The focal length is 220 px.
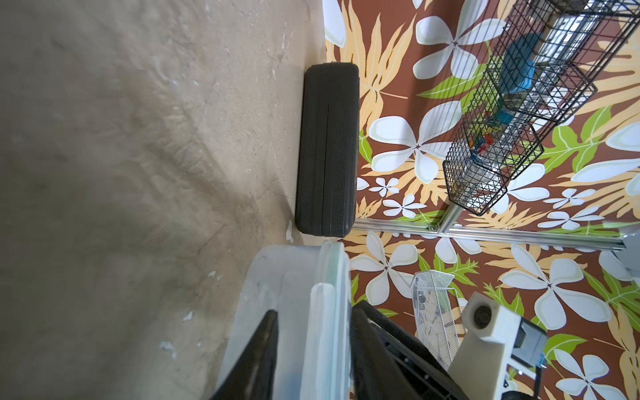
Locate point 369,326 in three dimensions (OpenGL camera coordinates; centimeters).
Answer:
(1.9, -4.5, -8.3)

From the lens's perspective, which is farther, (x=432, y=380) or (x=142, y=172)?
(x=432, y=380)

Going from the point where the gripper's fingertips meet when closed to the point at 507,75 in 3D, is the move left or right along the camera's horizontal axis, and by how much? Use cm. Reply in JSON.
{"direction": "right", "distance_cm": 28.1}

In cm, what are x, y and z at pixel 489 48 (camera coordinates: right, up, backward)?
(30.7, 24.8, -40.1)

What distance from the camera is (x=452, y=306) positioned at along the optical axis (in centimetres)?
73.3

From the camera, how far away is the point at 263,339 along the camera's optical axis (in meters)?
0.075

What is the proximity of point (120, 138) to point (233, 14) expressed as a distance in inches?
3.73

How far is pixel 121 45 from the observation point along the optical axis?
0.067 meters

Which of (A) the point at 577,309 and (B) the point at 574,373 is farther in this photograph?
(A) the point at 577,309

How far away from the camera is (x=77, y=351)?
0.060m

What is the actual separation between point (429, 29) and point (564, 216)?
763mm

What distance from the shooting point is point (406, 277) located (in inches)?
31.55

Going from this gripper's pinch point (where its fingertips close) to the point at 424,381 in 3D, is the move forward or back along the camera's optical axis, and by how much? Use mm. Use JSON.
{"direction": "forward", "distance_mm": 58}

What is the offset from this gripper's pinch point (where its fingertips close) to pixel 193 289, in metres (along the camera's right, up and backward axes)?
(-0.057, 0.011, -0.007)

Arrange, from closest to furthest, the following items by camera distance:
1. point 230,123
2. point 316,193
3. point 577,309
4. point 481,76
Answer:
point 230,123
point 316,193
point 481,76
point 577,309

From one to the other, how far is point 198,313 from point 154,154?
0.072 m

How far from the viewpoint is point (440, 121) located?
0.526 m

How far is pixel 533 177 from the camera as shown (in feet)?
2.010

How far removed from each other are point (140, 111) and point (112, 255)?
0.044m

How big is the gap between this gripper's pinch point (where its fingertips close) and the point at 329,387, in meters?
0.028

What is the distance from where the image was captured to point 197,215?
10.3 centimetres

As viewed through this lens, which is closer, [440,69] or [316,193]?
[316,193]

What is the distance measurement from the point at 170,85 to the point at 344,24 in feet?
1.388

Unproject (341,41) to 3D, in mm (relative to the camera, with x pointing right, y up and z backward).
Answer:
(45, 280, -430)

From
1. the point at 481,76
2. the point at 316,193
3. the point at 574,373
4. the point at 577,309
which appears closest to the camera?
the point at 316,193

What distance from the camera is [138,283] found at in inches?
3.01

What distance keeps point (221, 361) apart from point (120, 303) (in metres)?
0.081
